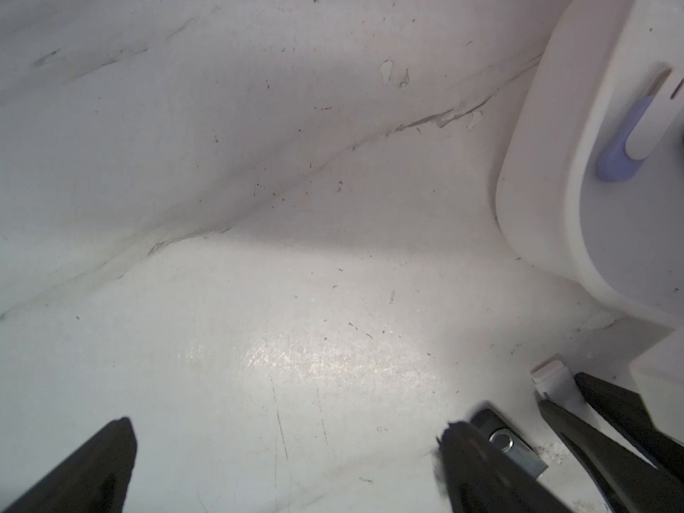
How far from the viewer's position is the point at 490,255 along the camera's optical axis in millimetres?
205

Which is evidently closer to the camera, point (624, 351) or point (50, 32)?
point (50, 32)

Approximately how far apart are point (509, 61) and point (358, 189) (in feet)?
0.336

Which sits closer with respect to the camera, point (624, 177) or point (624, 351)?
point (624, 177)

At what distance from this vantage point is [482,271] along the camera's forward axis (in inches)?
8.12

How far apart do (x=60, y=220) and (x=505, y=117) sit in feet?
0.838

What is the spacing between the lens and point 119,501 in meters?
0.079

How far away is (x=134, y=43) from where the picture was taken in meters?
0.153

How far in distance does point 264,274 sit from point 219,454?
114mm

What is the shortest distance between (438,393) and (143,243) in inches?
7.84

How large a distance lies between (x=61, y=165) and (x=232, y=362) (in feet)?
0.468

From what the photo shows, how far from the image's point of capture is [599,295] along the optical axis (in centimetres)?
14.4

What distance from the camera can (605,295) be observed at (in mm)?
143

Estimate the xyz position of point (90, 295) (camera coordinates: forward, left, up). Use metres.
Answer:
(0.167, 0.147, -0.021)

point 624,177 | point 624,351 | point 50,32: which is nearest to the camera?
point 50,32

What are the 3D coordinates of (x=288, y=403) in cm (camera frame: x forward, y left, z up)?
(19.8, 3.5, -8.6)

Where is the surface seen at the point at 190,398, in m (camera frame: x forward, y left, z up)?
(0.186, 0.095, -0.083)

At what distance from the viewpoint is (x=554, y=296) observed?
8.53 inches

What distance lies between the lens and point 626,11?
0.426 feet

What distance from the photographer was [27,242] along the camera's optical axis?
0.514 feet

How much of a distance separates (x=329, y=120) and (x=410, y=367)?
14.6 cm

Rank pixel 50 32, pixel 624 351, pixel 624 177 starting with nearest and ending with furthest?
pixel 50 32 → pixel 624 177 → pixel 624 351

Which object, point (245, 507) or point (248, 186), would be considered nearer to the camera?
point (248, 186)
